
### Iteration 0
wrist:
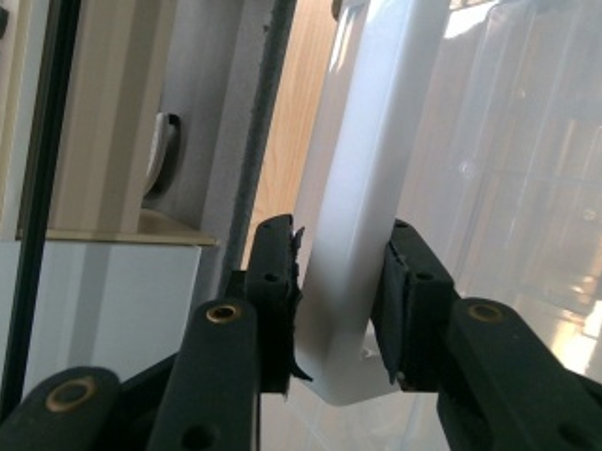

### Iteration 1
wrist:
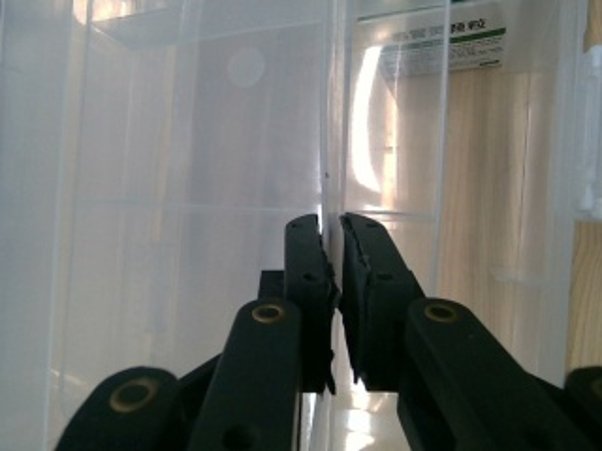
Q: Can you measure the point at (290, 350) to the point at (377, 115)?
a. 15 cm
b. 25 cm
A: b
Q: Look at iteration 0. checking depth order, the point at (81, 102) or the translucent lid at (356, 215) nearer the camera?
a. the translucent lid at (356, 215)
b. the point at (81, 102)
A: a
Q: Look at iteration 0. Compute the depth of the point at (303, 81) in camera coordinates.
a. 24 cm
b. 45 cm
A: b
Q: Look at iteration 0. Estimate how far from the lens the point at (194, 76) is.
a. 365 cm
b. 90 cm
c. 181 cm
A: c
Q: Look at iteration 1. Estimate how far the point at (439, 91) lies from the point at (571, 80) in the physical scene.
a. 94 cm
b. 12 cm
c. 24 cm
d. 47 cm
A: b
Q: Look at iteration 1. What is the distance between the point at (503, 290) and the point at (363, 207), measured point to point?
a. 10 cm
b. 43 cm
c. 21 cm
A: a
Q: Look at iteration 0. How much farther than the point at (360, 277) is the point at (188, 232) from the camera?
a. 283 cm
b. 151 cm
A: b
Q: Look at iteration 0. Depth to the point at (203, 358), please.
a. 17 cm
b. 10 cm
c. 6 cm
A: c
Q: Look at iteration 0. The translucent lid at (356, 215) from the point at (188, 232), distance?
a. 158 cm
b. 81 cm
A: a
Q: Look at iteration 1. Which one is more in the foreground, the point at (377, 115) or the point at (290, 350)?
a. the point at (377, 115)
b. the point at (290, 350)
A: b
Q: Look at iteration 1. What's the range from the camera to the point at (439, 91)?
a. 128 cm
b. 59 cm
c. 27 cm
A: c
